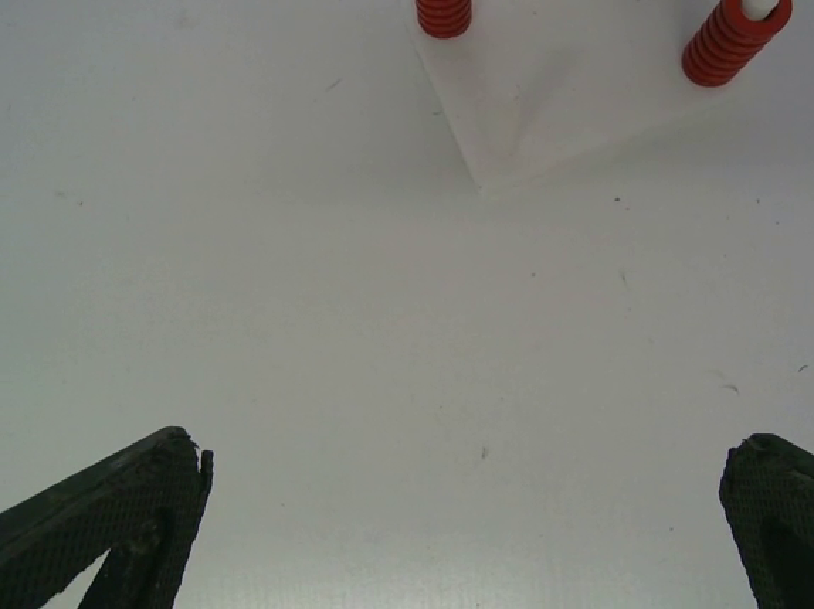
the small red coil @ (729, 38) left-right relation to gripper	Right
the small red coil @ (729, 38) distance to camera	0.255 m
